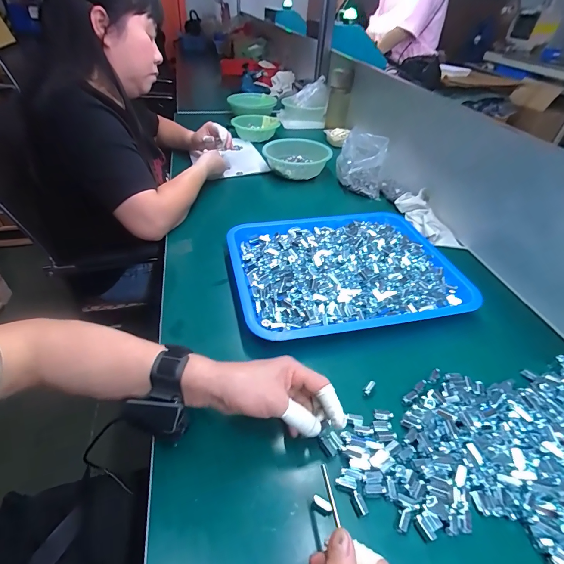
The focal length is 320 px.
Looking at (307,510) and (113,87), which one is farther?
(113,87)

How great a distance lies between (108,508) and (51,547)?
0.062 meters

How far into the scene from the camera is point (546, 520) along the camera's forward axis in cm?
32.4

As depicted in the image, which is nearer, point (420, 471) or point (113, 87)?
point (420, 471)

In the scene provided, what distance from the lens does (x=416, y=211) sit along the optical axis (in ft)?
2.506

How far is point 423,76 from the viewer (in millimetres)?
1817

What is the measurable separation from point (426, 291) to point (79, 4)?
0.836 m

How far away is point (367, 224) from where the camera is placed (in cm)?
67.1

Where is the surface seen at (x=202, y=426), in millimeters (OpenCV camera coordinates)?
(-97, 175, 383)

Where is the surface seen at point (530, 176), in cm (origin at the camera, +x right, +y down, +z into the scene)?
(39.0, -16.6, 54.1)

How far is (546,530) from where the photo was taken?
322 mm

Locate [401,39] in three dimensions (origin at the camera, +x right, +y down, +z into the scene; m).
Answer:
(0.568, -1.169, 1.628)

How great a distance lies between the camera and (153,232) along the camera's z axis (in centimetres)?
62.9

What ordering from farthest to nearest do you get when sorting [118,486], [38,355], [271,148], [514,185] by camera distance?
1. [271,148]
2. [514,185]
3. [118,486]
4. [38,355]

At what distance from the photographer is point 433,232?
69.6cm

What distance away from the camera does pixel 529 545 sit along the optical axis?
319mm

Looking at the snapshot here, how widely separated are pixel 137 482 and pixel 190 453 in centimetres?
12.7

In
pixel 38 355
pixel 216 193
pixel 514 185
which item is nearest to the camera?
pixel 38 355

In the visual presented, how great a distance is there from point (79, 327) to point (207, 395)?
0.549ft

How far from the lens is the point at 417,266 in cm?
58.9

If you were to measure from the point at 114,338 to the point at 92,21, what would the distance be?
667mm

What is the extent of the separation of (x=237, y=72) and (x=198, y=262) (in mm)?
1781

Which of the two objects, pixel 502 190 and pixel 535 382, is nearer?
pixel 535 382
